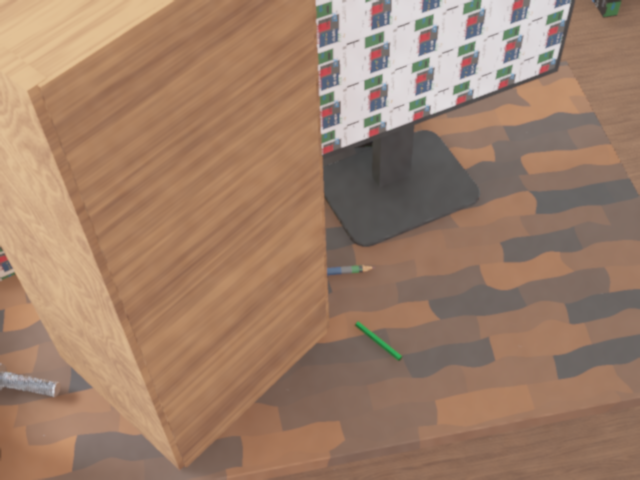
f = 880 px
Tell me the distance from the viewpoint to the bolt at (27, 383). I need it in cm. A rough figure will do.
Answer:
115 cm
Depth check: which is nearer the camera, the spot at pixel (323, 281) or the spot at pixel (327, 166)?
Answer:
the spot at pixel (323, 281)
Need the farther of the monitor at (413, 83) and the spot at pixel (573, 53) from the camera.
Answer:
the spot at pixel (573, 53)
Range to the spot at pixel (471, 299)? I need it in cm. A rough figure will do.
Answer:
124 cm
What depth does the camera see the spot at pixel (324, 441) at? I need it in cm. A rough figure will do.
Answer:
112 cm
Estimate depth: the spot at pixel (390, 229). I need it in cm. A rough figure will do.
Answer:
131 cm
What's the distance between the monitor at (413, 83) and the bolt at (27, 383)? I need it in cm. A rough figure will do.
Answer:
65 cm
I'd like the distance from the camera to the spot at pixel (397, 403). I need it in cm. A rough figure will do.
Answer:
115 cm
